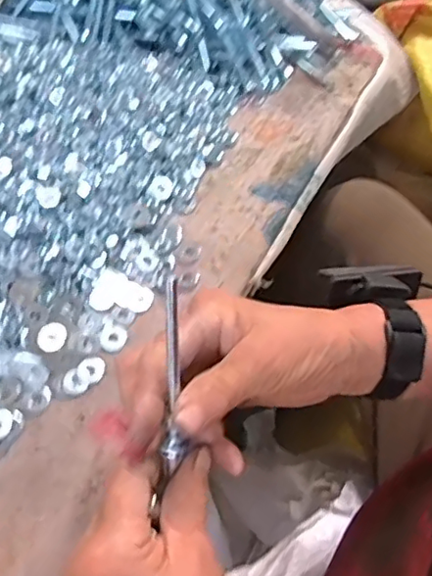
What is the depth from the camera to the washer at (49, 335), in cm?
42.9
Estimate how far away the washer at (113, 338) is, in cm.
43.8
